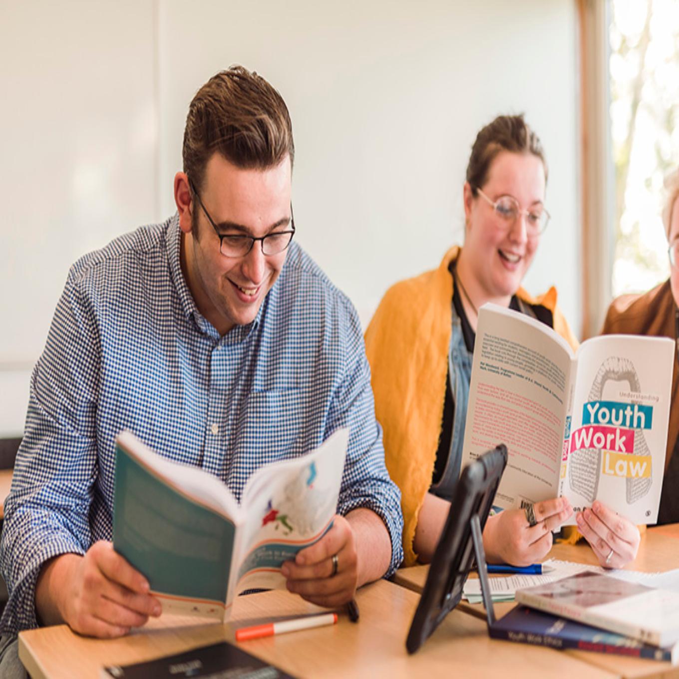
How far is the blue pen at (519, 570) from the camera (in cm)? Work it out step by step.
Edge pixels: (487, 569), (550, 569)
Physical size across the line of sight ≈ 10.9 cm
Size in pixels = 550 - 487 = 63 px
Focal length ≈ 860 px
Depth = focal length * physical size / size in pixels = 860 * 10.9 / 63 = 148.8 cm
